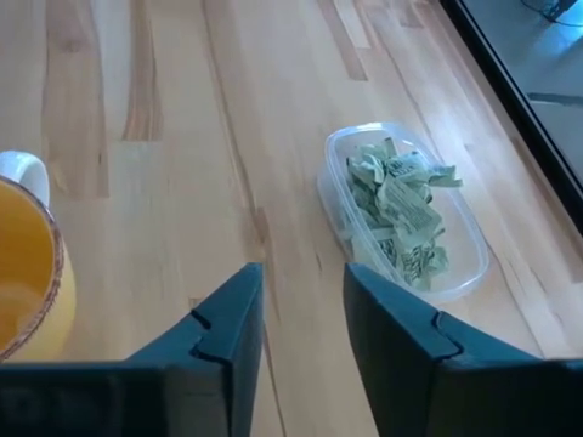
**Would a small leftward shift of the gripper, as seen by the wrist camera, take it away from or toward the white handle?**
toward

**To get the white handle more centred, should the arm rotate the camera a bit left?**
yes

